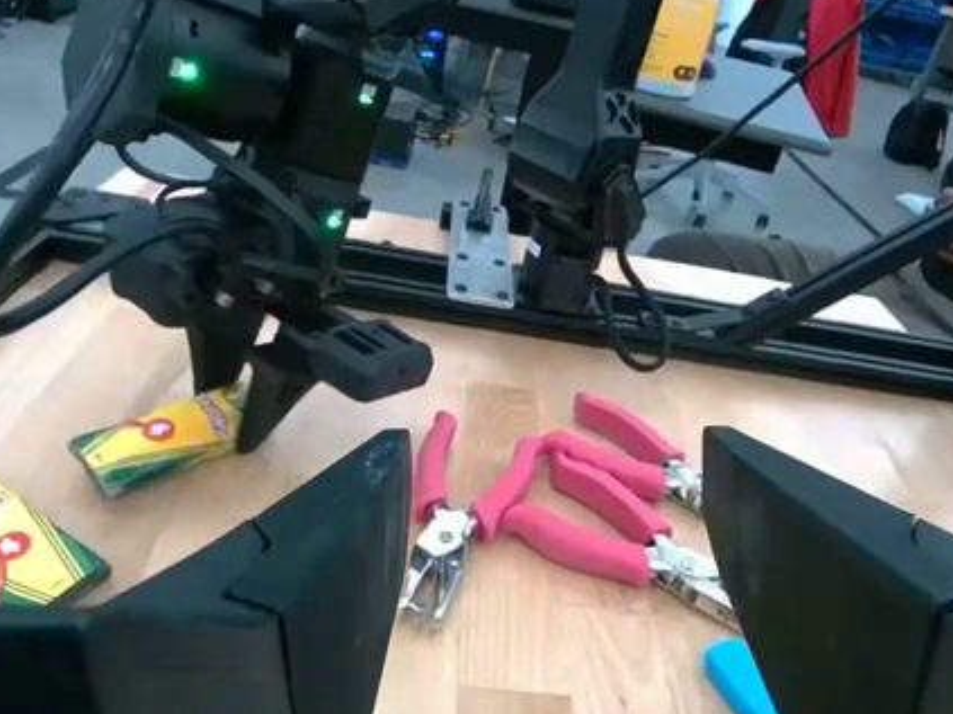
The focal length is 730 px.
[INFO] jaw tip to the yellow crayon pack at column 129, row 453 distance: 304 millimetres
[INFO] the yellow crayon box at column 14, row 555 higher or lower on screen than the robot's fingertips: lower
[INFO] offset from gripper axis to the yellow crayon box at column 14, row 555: 203 millimetres left and 134 millimetres down
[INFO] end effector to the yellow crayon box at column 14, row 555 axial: 149 millimetres
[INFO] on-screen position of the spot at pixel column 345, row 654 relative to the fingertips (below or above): below
